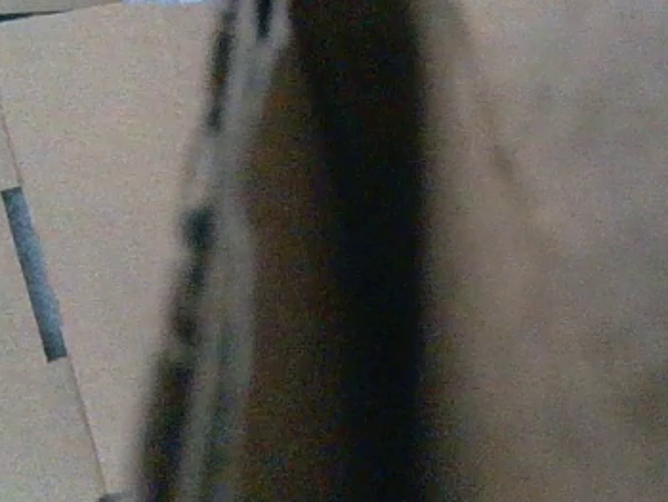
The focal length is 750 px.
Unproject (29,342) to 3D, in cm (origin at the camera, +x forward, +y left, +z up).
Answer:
(25.7, 10.0, -3.0)

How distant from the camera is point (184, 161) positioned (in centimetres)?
26.9

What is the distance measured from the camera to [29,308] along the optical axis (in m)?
0.258

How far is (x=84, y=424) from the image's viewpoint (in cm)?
26.3

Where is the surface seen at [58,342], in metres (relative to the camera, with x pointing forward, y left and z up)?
(0.259, 0.091, -0.030)

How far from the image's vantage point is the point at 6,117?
25.2cm

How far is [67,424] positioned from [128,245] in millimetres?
64

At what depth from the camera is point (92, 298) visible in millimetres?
260

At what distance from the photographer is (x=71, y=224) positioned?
256 mm

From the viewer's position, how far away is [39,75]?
0.837 feet

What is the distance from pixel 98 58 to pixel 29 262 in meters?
0.072

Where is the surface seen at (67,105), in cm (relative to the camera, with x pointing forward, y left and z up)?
(25.7, 8.8, 4.8)

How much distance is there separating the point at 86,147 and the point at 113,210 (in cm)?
2.3

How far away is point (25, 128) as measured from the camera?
9.95 inches

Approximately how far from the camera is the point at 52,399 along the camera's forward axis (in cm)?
26.0
